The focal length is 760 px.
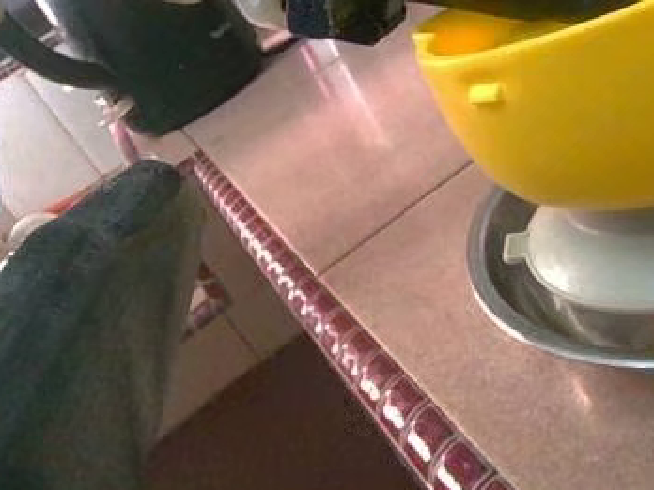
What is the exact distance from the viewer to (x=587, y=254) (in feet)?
0.638

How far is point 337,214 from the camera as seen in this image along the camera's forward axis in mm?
396

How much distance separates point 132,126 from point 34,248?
664 millimetres

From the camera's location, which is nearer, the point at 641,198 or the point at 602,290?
the point at 641,198

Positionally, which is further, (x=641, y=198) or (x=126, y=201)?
(x=641, y=198)

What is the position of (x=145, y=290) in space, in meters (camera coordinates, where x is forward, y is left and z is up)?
(0.081, 0.018, -0.004)

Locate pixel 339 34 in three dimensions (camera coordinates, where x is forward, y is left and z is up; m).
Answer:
(0.211, -0.004, 0.060)

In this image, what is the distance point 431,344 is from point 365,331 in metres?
0.037

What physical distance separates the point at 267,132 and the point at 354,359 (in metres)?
0.322

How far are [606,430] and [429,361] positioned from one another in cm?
7.5

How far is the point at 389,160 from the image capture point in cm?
41.5

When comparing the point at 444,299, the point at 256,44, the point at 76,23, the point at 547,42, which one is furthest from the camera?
the point at 256,44

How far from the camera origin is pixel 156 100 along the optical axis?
69.0 centimetres

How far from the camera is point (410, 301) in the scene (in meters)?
0.299

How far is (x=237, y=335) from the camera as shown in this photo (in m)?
0.665

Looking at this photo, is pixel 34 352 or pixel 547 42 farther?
pixel 547 42

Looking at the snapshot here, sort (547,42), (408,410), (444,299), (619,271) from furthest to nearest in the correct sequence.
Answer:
1. (444,299)
2. (408,410)
3. (619,271)
4. (547,42)

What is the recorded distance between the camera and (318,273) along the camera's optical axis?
1.170 ft

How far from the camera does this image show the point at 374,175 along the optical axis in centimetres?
41.0

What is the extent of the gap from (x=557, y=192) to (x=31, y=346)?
130 millimetres

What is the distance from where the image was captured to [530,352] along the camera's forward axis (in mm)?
241

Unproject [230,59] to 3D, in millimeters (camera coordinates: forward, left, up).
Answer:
(698, 88, 172)
